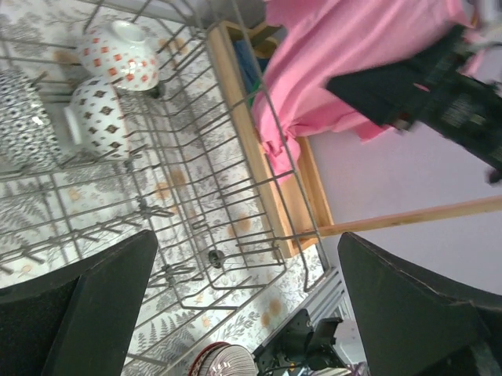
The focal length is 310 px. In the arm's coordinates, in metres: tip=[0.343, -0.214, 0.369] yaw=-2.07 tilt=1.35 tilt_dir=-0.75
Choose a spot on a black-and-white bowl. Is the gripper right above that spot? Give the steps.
Black-and-white bowl: pixel (28, 141)
Spot straight below the gripper: (28, 277)
Gap right in the image: about -0.056 m
Gap up in the image: about 0.116 m
Image right, in the arm's axes = (cos(yaw), sin(yaw)) = (cos(-2.07), sin(-2.07)) = (-0.479, -0.878)
Image up, in the arm's axes = (-sin(yaw), cos(yaw)) = (0.878, -0.479)
Move = gap right * image right + gap up * image up = -0.056 * (-0.479, -0.878) + 0.116 * (0.878, -0.479) = (0.129, -0.006) m
New position = tip + move = (0.343, -0.214) + (0.129, -0.006) = (0.472, -0.220) m
Distance to move = sqrt(0.129^2 + (-0.006)^2) = 0.129 m
Lined up (within 0.02 m)? 0.129 >= 0.02, so no
